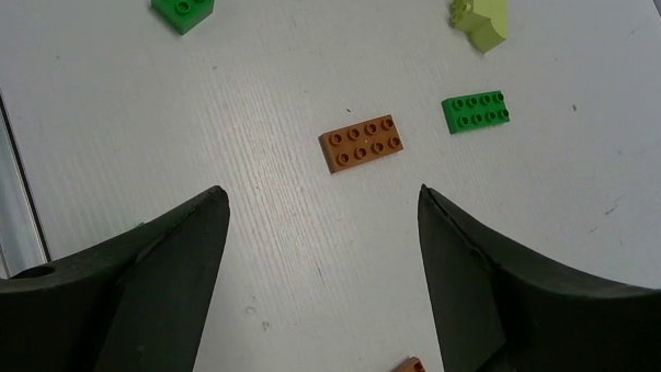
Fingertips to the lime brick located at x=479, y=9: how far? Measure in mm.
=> 313 mm
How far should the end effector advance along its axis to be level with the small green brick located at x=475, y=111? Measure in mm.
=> 194 mm
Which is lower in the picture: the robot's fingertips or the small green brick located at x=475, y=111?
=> the robot's fingertips
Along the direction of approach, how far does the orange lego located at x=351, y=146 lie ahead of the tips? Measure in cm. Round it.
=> 14 cm
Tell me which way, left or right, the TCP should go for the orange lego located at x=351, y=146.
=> right
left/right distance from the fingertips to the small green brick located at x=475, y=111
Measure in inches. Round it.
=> right: 5 in
